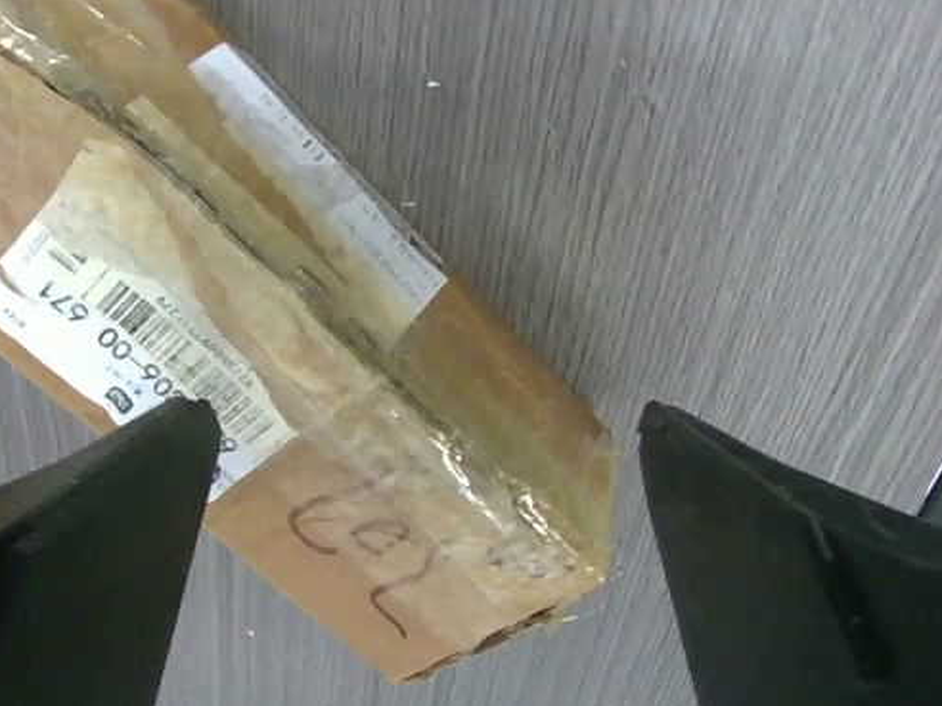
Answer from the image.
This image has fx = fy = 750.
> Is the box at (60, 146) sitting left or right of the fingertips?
left
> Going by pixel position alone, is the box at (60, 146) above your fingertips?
yes
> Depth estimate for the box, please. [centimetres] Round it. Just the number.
15
